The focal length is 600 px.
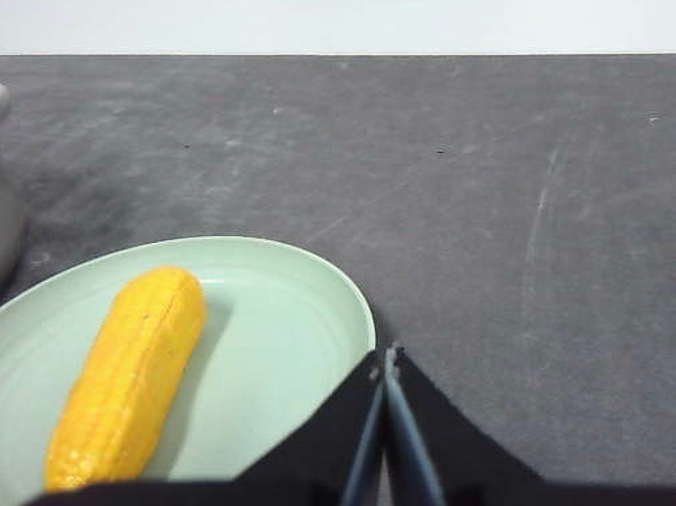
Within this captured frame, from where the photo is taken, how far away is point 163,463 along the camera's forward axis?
262 millimetres

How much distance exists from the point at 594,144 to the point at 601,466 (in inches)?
12.95

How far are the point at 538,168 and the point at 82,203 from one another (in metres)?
0.351

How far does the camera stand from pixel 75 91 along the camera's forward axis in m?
0.709

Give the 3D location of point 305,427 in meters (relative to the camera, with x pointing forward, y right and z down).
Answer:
(0.095, -0.005, 0.027)

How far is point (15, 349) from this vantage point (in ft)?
1.049

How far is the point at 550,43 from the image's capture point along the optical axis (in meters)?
0.707

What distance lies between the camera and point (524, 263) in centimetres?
36.2

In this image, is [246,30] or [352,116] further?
[246,30]

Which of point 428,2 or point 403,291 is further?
point 428,2

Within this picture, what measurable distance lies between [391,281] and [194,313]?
11.6 cm

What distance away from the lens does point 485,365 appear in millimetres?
295

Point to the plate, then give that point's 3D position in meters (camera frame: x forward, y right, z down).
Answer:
(282, 332), at (0.324, -0.029, 0.042)

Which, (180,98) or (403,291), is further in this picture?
(180,98)

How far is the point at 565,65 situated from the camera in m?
0.677

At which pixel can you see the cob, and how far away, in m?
(131,375), 0.258 m

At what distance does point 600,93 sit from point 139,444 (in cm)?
54.0

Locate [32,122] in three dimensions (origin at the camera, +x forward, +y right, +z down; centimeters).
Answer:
(63.2, -30.3, -13.0)

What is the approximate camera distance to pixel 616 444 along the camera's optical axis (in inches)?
9.82
